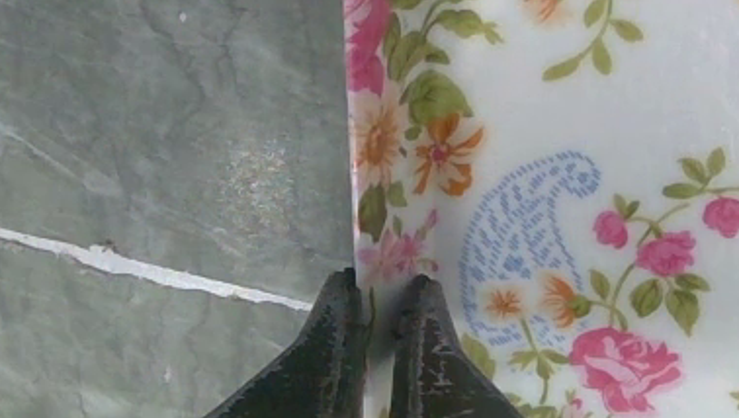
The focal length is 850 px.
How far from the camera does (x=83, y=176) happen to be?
0.524 ft

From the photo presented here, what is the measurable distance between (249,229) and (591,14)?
72 mm

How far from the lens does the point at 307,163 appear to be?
0.486ft

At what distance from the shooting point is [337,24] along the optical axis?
136 mm

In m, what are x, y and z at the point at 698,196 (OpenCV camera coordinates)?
(0.053, -0.002, 0.132)

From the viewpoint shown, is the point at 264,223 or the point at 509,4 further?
the point at 264,223

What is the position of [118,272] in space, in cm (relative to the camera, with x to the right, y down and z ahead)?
(-4.9, 1.2, 16.8)

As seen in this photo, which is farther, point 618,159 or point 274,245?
point 274,245

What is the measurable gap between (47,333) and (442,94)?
0.100 m

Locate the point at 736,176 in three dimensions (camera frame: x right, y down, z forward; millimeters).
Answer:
(58, -5, 129)

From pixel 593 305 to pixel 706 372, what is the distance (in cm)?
2.4

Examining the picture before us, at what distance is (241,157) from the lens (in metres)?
0.150

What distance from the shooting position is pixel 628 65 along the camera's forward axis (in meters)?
0.125

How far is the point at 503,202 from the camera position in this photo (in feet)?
0.459

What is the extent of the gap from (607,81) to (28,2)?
3.82 inches

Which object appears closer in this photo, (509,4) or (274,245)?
(509,4)

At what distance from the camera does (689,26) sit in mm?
120

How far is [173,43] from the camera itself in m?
0.144

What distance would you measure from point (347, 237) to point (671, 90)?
6.2 centimetres

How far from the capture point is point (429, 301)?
0.125m

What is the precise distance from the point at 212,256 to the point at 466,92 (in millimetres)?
60
